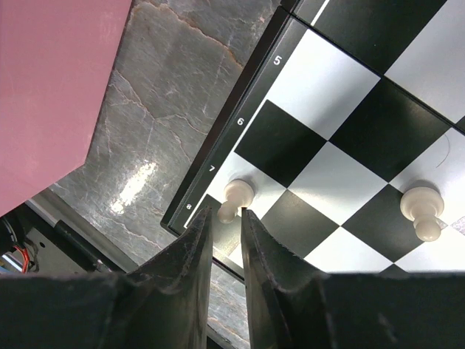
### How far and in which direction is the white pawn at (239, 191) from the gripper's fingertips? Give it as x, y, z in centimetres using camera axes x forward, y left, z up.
(0.7, -0.6, 1.1)

